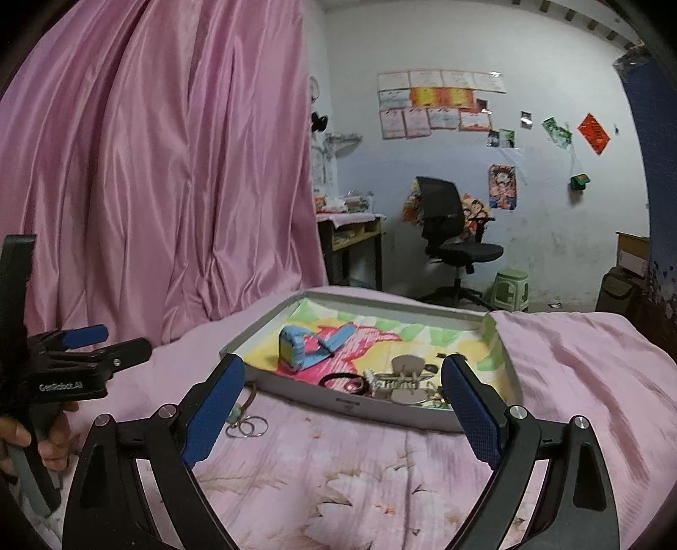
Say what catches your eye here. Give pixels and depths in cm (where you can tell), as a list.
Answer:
- blue watch (305, 345)
- office chair (474, 251): 144.5 cm
- pink curtain (148, 169): 47.9 cm
- black ring-shaped band (343, 383)

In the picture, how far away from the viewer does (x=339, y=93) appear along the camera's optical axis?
6.240ft

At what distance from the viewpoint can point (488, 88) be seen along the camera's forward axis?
56.68 inches

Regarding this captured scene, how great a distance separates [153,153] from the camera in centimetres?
47.9

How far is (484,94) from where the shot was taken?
147.7 centimetres

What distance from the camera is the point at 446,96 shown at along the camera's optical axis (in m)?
1.608

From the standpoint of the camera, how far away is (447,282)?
203.0 cm

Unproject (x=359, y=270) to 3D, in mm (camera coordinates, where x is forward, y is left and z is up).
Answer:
(2260, -166, 130)

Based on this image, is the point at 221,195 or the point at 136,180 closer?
the point at 136,180

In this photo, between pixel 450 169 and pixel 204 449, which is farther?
pixel 450 169

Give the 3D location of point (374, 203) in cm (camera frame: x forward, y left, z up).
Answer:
(208.6, -28.3, 68.2)

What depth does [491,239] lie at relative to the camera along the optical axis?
1.813m

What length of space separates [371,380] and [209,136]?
937 millimetres

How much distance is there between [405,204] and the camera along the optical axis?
2.000 meters

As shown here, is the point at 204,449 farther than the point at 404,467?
No

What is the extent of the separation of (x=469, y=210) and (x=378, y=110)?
44.73 inches

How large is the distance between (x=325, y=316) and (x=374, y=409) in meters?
0.253

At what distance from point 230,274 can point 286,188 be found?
0.462 meters
